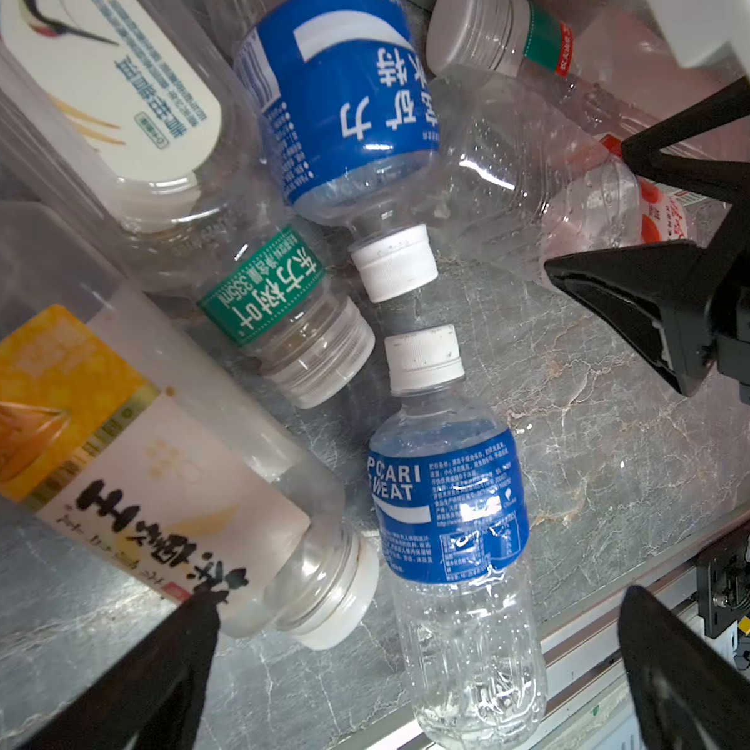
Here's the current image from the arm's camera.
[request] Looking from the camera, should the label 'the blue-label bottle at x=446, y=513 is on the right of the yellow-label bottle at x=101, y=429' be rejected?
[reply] no
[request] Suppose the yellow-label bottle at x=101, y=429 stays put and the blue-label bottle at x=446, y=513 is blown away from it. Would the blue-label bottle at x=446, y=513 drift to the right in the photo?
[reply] yes
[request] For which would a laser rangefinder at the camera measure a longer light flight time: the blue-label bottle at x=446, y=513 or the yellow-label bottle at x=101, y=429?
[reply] the blue-label bottle
